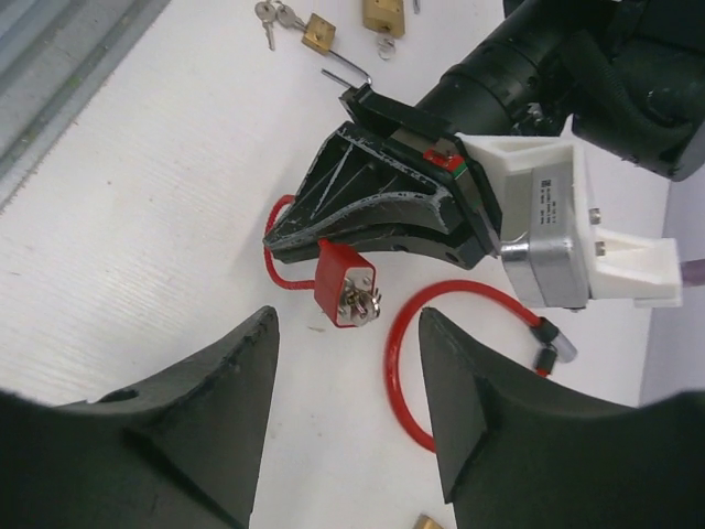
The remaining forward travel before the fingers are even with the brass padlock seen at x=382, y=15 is 38.9 centimetres.
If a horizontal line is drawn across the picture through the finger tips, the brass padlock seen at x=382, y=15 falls above it.
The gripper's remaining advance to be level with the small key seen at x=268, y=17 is 33.7 centimetres.
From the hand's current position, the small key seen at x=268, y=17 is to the left.
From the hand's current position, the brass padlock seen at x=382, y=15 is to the right.
